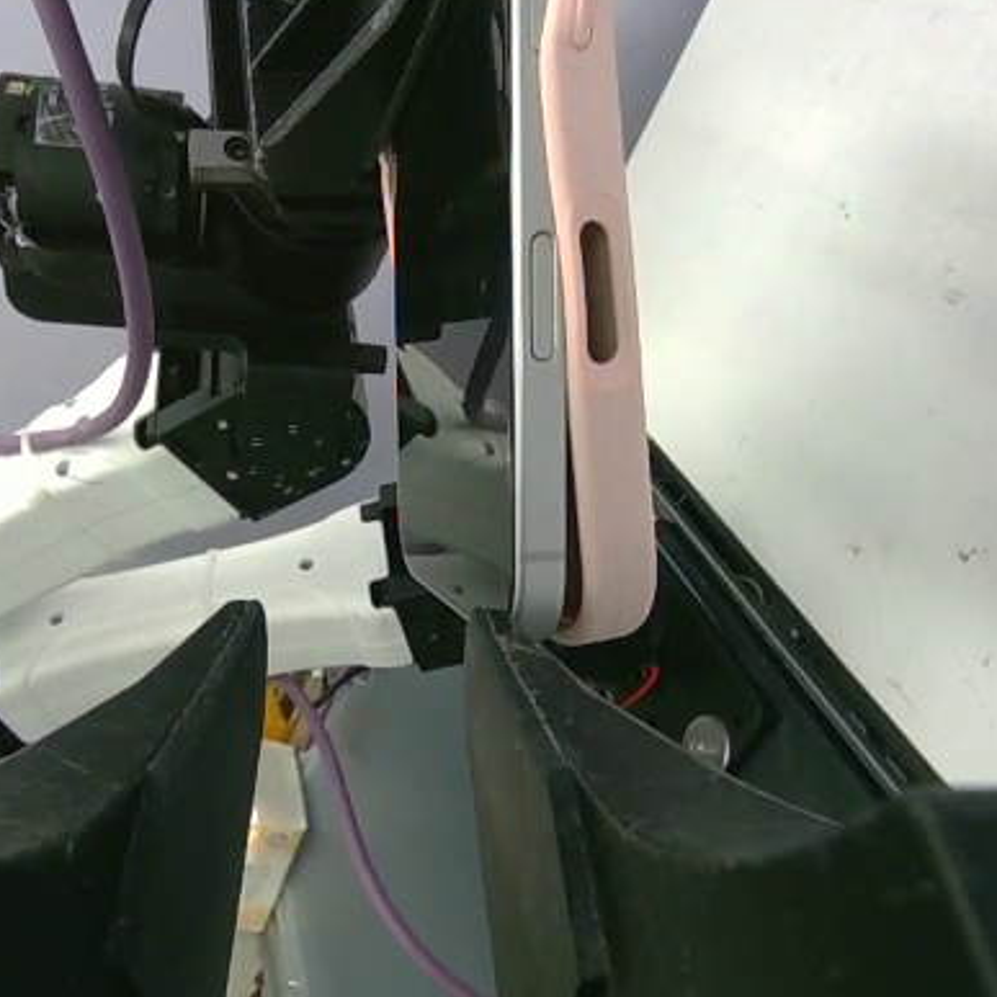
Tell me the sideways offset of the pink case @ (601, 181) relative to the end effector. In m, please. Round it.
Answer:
About 0.03 m to the right.
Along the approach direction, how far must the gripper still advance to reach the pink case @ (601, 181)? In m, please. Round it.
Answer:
That'd be 0.04 m.
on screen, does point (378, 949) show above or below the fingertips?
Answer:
In the picture, point (378, 949) is below the fingertips.
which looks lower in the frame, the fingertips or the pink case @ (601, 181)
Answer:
In the frame, the fingertips appear lower than the pink case @ (601, 181).
